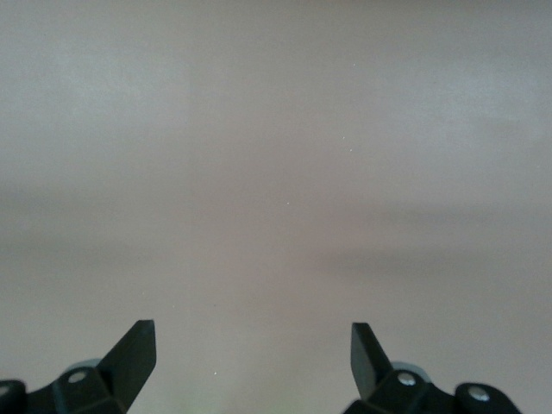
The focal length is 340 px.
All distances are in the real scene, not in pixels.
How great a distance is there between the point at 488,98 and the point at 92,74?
0.62m

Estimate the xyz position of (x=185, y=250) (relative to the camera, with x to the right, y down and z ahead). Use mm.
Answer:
(-160, 72, 572)

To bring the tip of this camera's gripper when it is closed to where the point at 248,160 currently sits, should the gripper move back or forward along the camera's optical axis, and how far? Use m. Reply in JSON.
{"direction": "forward", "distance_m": 0.378}

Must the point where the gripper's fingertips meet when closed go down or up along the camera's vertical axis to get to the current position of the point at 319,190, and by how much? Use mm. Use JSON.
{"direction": "up", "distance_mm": 90}

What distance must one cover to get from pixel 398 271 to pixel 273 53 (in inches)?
16.40

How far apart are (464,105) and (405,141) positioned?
10.7cm

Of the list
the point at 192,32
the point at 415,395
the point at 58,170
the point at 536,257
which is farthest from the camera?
the point at 536,257

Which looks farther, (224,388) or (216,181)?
(224,388)

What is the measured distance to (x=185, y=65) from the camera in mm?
510

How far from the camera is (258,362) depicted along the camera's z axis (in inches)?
24.43

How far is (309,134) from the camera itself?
1.754ft

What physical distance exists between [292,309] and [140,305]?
0.895 ft

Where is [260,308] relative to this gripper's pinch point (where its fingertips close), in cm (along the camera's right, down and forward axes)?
(-2.0, 11.9, 43.3)

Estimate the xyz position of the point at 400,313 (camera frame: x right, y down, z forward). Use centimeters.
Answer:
(22.2, 19.1, 60.2)

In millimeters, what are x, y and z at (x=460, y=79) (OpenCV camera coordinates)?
(286, -202, 520)

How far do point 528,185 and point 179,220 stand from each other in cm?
58.9

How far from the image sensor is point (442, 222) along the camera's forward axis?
0.57 metres

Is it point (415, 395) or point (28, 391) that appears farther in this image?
point (28, 391)

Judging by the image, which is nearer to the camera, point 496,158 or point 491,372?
point 496,158

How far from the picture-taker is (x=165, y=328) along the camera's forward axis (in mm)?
604

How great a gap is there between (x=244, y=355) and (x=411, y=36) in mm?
609

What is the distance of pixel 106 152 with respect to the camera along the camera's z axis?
53.5cm

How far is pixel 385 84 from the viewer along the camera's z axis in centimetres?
52.0

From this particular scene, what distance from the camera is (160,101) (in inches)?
20.48

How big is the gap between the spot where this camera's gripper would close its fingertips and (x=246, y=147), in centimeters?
40.7

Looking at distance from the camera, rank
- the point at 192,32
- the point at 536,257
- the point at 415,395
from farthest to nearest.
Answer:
1. the point at 536,257
2. the point at 192,32
3. the point at 415,395

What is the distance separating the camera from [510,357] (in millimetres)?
622
